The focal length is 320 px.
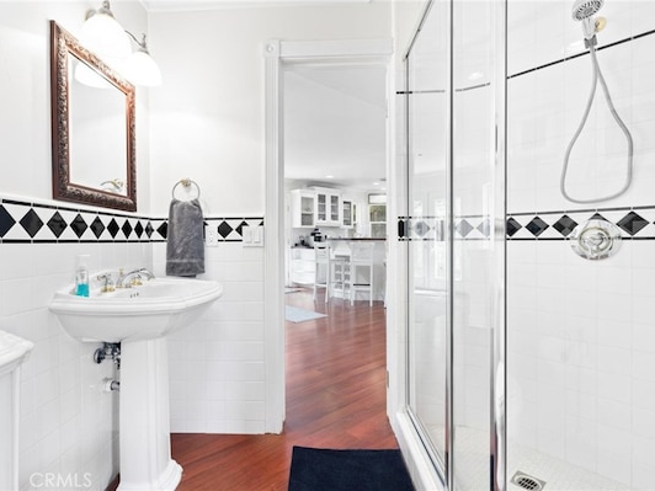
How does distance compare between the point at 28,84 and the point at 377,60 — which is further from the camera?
the point at 377,60

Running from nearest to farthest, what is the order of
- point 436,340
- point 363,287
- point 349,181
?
point 436,340
point 363,287
point 349,181

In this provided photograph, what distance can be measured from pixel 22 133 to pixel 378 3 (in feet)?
5.72

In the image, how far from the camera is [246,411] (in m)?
1.75

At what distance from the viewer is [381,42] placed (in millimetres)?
1767

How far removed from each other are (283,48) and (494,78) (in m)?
1.15

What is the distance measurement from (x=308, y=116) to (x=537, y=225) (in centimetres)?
260

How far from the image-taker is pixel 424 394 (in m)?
1.62

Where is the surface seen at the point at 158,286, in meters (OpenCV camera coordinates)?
(-0.78, 0.19, 1.46)

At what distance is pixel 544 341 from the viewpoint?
1.56 m

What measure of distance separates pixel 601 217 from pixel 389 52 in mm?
1280

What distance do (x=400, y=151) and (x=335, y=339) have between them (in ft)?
7.20

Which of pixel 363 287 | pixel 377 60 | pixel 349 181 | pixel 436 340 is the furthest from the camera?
pixel 349 181

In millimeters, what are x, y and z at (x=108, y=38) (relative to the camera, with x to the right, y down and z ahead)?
(-855, -807, 1231)

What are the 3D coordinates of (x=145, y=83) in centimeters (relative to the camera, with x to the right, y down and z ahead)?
(-86, -76, 149)

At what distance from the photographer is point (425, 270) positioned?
166 cm

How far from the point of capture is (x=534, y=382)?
1583 mm

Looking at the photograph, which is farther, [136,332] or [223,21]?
[223,21]

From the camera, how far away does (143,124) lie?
1.69 metres

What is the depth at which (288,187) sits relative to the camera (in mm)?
7269

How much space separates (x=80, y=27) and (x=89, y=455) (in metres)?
1.72

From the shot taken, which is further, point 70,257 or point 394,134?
point 394,134

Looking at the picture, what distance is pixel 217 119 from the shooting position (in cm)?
174
